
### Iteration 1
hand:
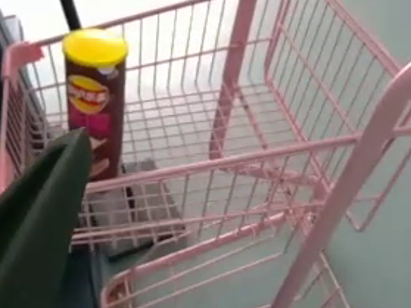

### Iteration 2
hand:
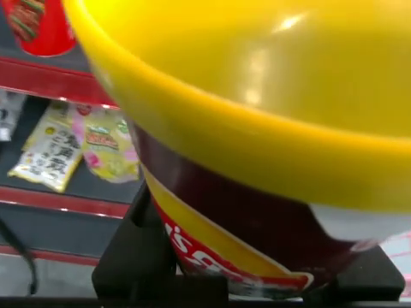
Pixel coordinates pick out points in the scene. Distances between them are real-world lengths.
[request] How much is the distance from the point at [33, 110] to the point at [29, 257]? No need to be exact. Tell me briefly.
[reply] I get 54 cm.
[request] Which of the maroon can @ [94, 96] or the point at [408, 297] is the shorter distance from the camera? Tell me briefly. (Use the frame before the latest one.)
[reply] The maroon can @ [94, 96] is nearer the lens.
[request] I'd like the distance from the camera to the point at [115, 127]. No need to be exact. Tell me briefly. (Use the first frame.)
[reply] Somewhere near 58 cm.
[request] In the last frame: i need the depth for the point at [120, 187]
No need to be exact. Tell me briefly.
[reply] About 70 cm from the camera.
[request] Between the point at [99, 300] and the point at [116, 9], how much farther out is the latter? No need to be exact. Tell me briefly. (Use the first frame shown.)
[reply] Around 113 cm deeper.
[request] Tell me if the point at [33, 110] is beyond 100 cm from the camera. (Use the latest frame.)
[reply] nope
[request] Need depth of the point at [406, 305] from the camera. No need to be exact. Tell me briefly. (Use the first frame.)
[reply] 122 cm from the camera.
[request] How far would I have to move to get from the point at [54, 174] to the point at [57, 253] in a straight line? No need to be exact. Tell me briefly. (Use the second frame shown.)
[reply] roughly 44 cm
